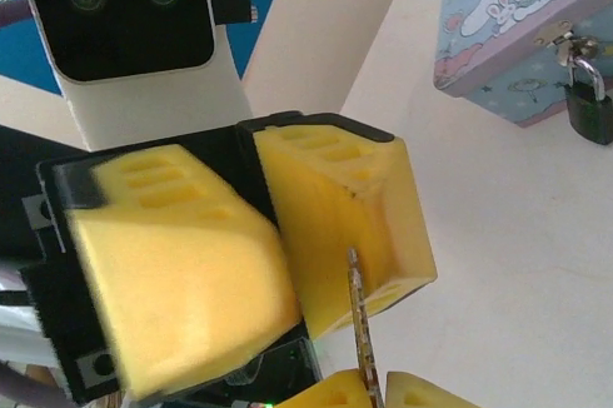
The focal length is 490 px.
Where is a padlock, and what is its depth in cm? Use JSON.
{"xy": [592, 117], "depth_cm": 26.8}
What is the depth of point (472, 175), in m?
0.382
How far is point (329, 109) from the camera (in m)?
0.739
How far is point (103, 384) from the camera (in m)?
0.137
